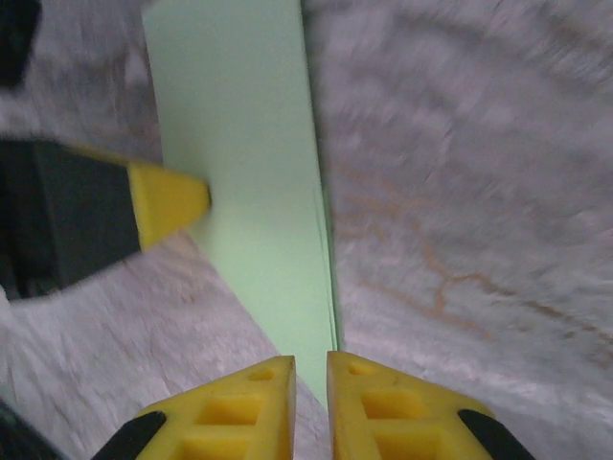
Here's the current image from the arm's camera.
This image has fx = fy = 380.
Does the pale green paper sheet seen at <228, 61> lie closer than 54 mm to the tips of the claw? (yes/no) no
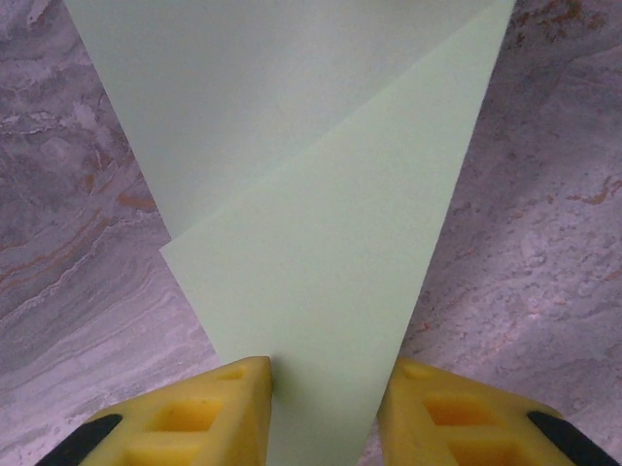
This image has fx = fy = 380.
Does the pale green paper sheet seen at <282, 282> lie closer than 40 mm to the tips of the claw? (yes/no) yes
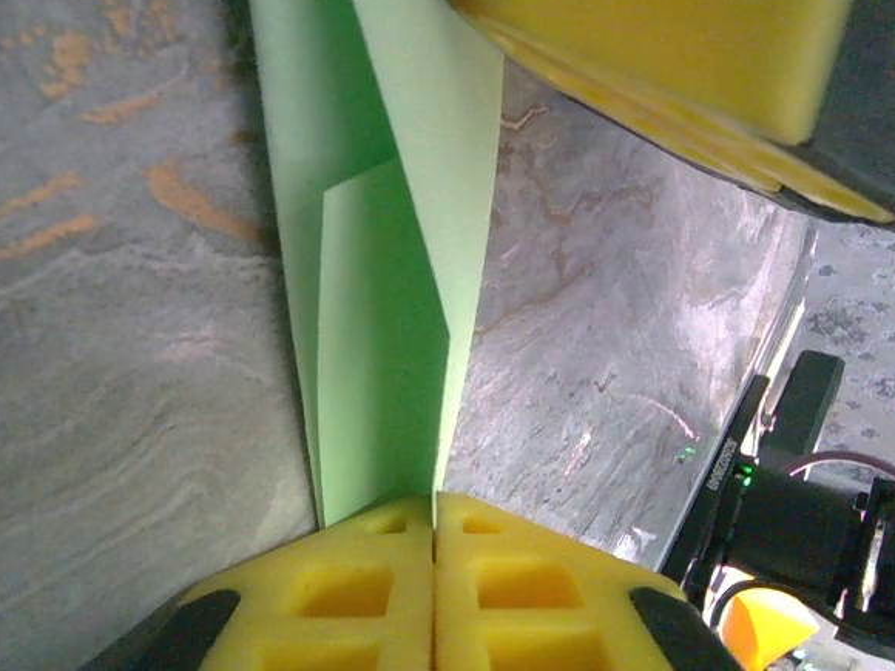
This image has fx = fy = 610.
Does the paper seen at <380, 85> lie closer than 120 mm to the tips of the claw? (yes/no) yes
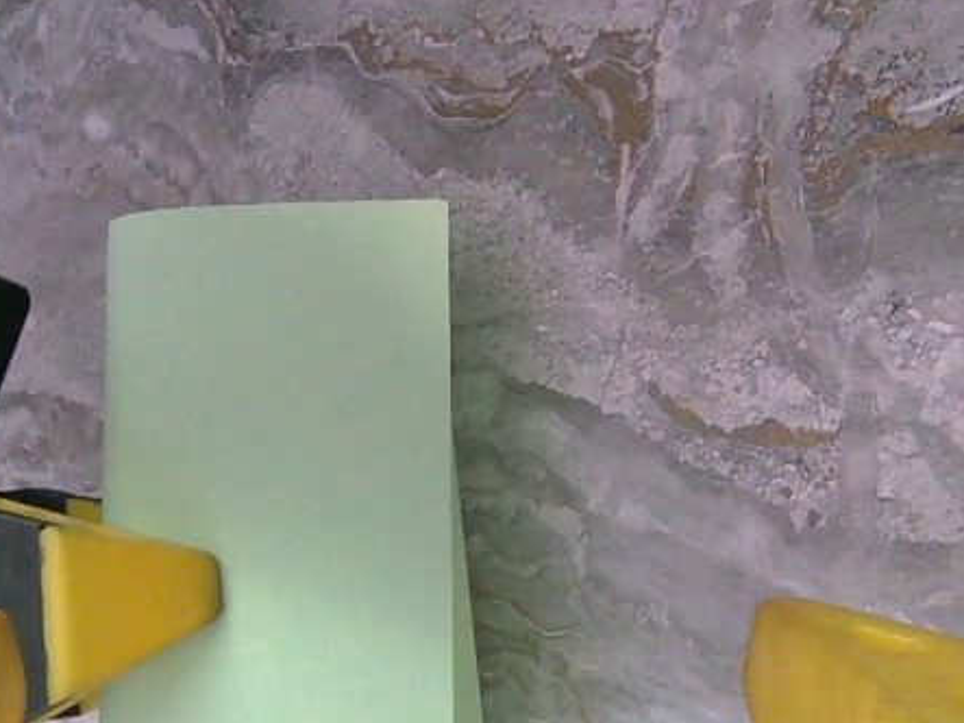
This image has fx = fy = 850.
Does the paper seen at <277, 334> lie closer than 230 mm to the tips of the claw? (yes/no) yes
